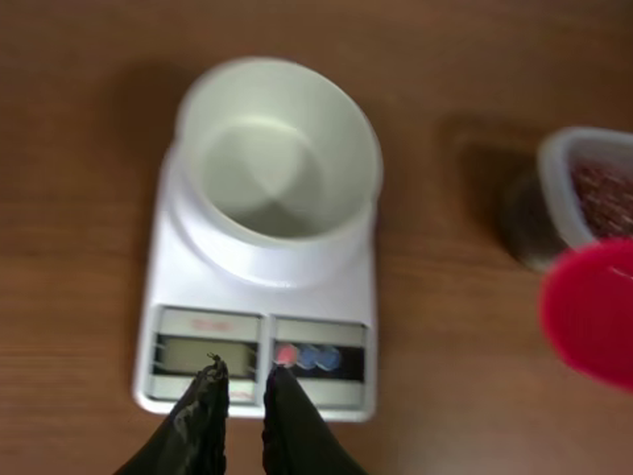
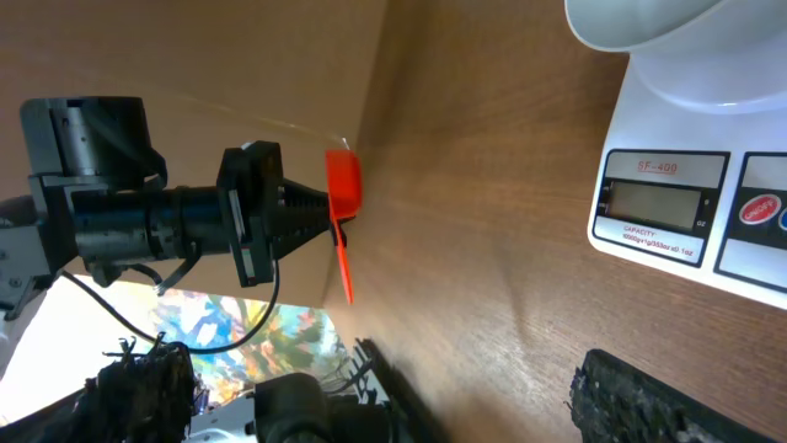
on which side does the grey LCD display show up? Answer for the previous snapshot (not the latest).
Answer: left
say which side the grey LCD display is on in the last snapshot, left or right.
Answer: right
